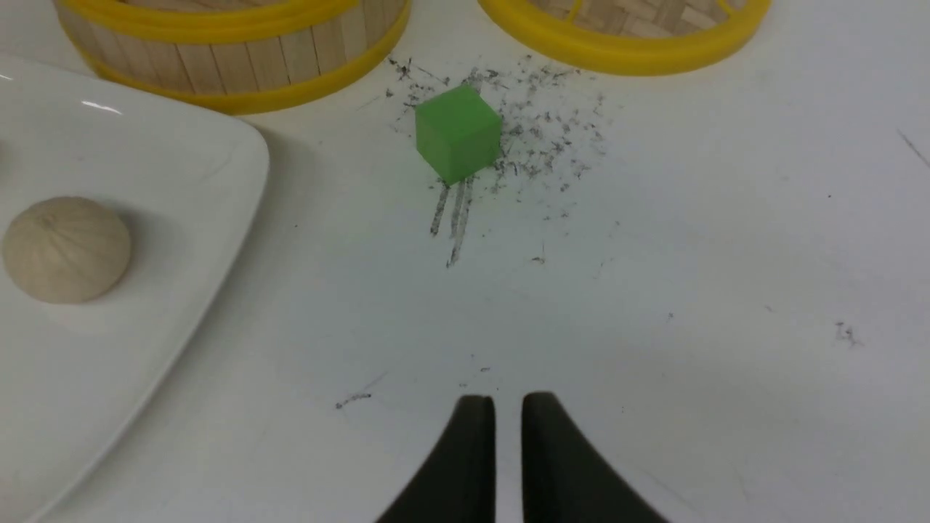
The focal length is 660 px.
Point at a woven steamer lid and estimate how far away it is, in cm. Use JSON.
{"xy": [625, 51], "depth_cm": 41.2}
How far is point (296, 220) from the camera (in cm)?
35.1
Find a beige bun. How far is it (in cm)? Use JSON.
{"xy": [67, 249], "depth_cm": 28.9}
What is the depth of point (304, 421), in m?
0.294
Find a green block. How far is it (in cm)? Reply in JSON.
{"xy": [458, 132], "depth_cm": 34.5}
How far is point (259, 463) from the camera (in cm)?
28.3
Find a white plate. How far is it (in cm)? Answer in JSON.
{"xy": [146, 146], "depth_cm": 36.5}
